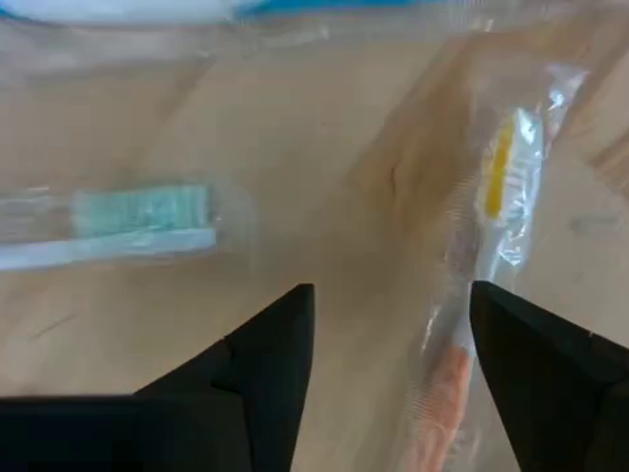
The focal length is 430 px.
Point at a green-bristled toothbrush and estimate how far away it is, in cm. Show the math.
Pixel: (100, 230)
Opposite edges: (74, 196), (81, 260)
Size in the image = sqrt((81 - 74)^2 + (260 - 196)^2) = 64 px
Real size ≈ 1.6 cm
Distance from the camera = focal length * real size / size in the image = 430 * 1.6 / 64 = 10.8 cm
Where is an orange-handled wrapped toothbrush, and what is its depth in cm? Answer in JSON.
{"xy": [494, 224], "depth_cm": 11.7}
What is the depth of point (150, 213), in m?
0.104
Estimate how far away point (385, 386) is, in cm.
11.9
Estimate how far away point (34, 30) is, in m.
0.095
